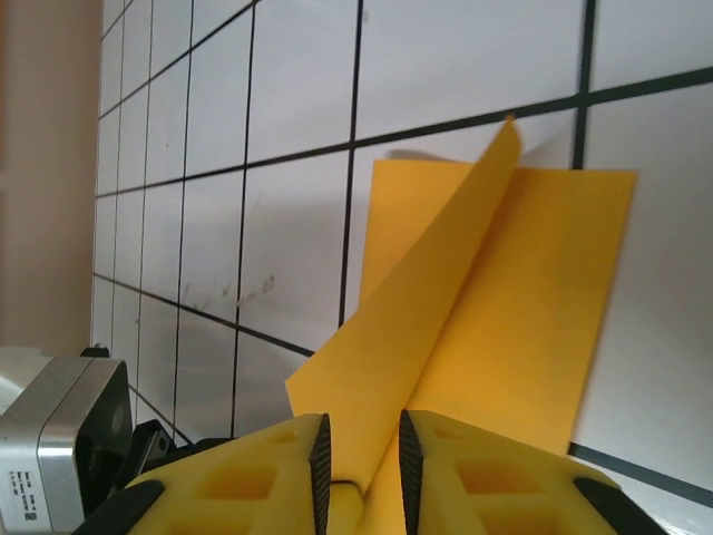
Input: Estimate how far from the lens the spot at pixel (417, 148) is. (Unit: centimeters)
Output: About 17.1 cm.
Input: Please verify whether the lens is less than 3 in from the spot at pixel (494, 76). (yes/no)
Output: No.
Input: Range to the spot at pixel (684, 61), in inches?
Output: About 4.2 in.
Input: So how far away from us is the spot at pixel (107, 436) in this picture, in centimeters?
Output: About 14.9 cm.
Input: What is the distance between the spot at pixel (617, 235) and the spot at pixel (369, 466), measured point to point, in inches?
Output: About 4.8 in.
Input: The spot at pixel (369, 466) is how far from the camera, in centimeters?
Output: About 17.4 cm.
